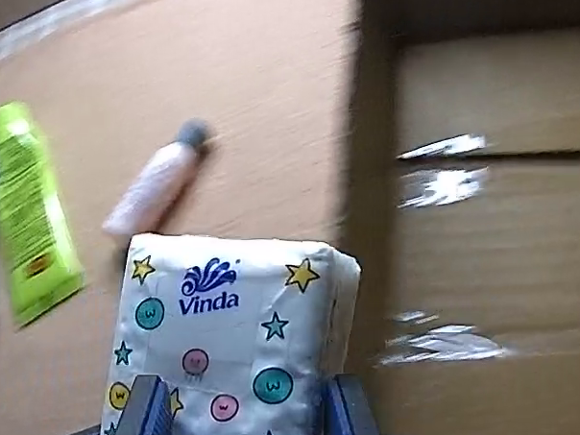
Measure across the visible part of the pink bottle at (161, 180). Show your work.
Actual size ≈ 7.3 cm
Endpoints: (120, 239), (203, 123)
Size in the image = √((203 − 120)² + (239 − 123)²) = 143 px
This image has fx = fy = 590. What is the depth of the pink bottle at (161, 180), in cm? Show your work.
Depth = focal length × actual size / size in the image = 590 × 7.3 / 143 = 30.1 cm
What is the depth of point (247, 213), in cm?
28.2
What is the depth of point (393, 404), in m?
0.208
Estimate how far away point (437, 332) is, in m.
0.214
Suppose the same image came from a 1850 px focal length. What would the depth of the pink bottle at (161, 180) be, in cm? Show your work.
Depth = focal length × actual size / size in the image = 1850 × 7.3 / 143 = 94.4 cm
